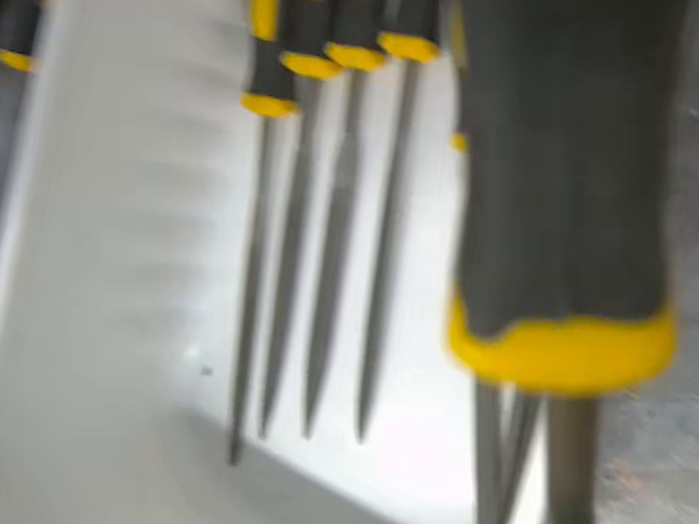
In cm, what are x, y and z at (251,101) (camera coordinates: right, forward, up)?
(-2.8, 25.4, 4.9)

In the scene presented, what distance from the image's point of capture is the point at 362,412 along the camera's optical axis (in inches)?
9.65

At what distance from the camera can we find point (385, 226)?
0.781ft

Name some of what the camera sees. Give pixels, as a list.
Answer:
- file (560, 22)

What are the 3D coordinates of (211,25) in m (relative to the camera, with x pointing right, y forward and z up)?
(-0.041, 0.253, 0.072)

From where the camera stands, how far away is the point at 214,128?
265 mm

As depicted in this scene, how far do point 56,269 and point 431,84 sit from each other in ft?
0.392

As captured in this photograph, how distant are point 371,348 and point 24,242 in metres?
0.099

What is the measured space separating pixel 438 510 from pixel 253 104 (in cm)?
13.5

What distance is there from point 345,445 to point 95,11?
14.1cm

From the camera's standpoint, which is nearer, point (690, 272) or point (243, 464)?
point (690, 272)

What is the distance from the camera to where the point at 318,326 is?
25.3 cm

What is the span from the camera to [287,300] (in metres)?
0.260

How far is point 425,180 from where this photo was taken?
231 millimetres

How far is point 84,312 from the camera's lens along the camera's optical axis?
25.4 cm

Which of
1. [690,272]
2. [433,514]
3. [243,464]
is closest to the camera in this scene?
[690,272]

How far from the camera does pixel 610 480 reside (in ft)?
0.670

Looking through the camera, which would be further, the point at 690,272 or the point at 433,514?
the point at 433,514
